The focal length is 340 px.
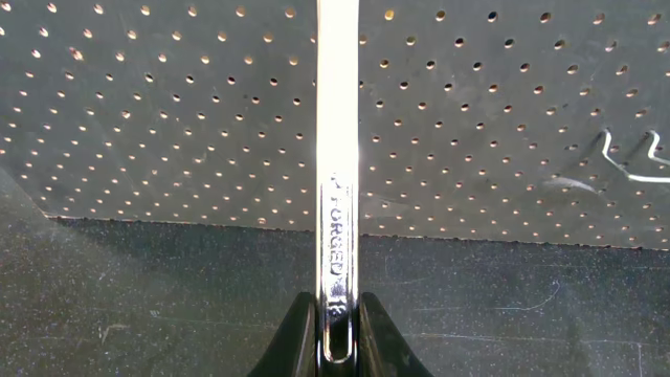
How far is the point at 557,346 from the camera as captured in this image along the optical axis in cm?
24.6

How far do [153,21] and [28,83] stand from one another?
0.345 ft

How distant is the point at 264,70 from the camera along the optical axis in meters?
0.200

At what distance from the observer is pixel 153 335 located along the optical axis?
0.253m

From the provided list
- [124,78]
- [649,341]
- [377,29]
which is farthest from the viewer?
[649,341]

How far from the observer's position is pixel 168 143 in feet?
0.801

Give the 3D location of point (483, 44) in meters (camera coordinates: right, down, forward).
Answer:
(0.083, -0.078, 0.181)

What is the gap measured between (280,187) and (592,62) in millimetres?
211

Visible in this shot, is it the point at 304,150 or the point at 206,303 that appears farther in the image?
the point at 206,303

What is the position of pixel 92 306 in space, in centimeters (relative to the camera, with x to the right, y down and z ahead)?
(-18.7, 9.3, 26.7)

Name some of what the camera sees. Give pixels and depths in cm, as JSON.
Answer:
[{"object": "hook", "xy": [644, 178], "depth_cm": 23.0}, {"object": "wrench", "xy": [337, 157], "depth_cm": 8.4}]

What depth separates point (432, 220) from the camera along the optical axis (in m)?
0.283

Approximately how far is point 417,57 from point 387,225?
147 mm

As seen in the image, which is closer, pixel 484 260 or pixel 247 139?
pixel 247 139

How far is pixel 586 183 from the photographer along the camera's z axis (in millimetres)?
243

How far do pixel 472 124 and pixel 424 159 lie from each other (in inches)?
1.55

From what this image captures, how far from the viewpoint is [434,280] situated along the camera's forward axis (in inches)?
10.91

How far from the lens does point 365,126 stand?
22.2 cm
